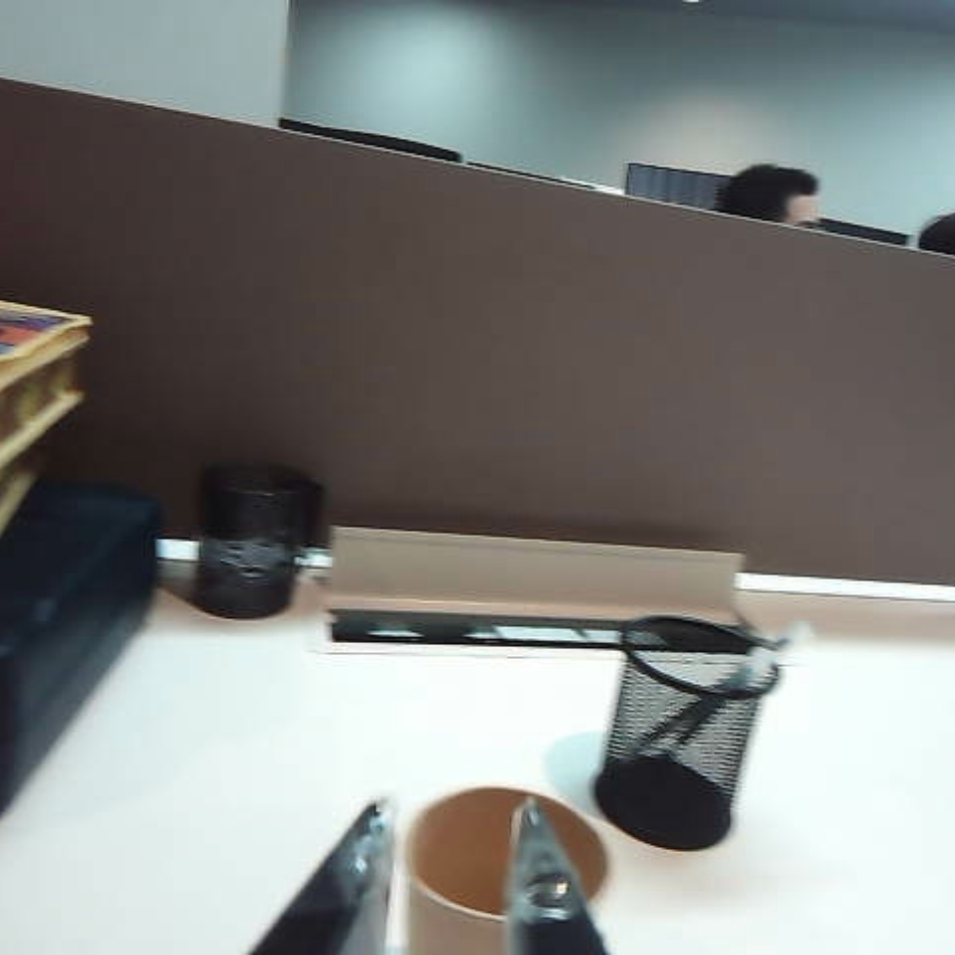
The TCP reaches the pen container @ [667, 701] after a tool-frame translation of 73 mm right, 249 mm down and 292 mm forward.
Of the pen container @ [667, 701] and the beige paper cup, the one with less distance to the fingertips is the beige paper cup.
